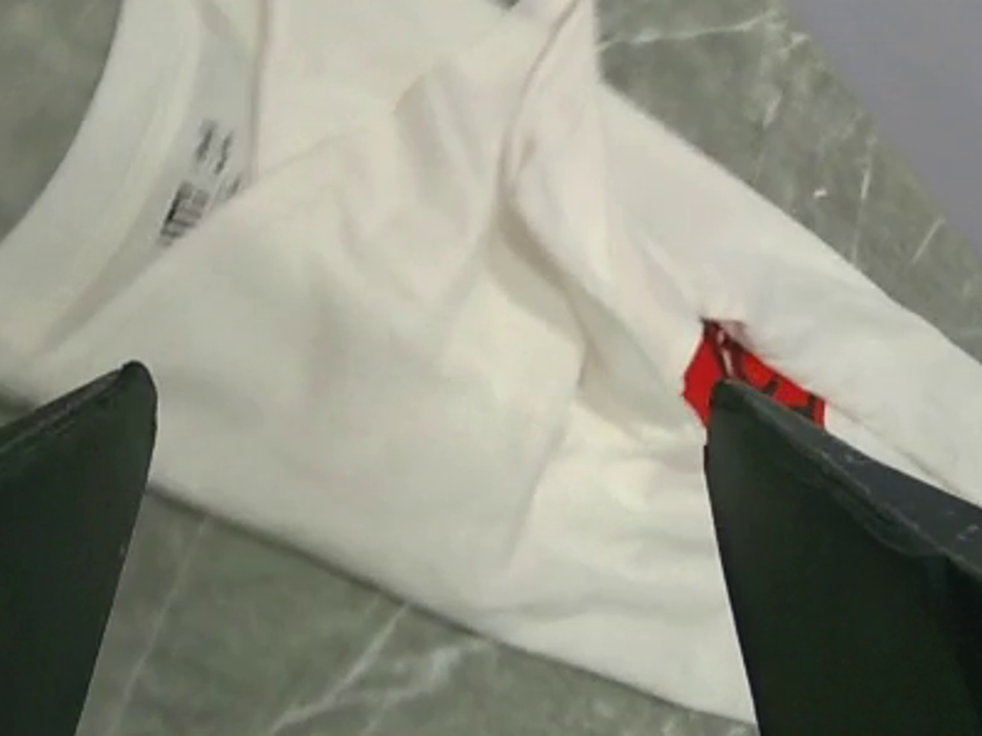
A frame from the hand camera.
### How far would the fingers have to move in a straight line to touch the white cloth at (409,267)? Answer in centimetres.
23.9 cm

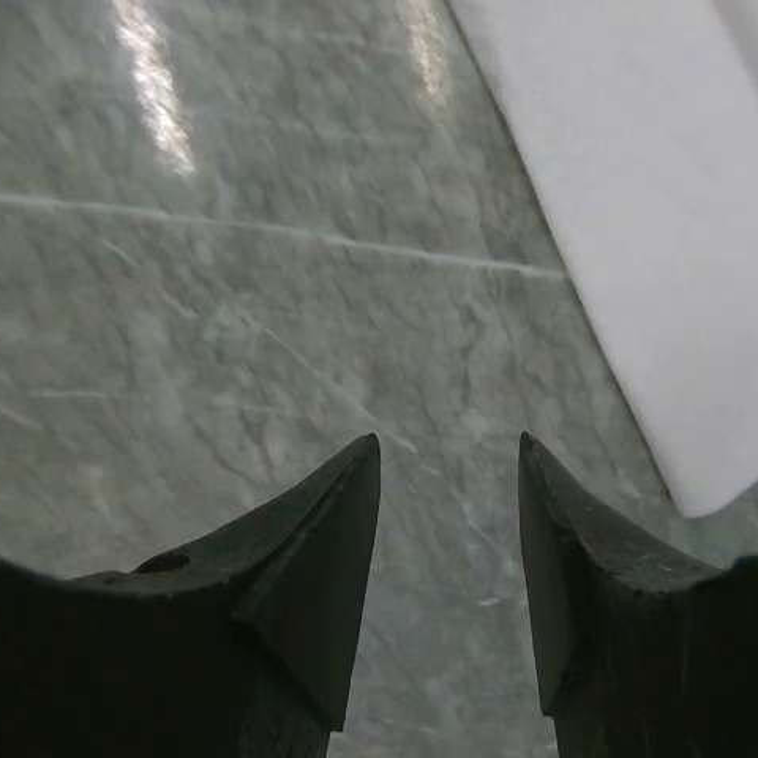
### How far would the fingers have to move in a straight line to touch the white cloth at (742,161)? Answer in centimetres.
19.2 cm

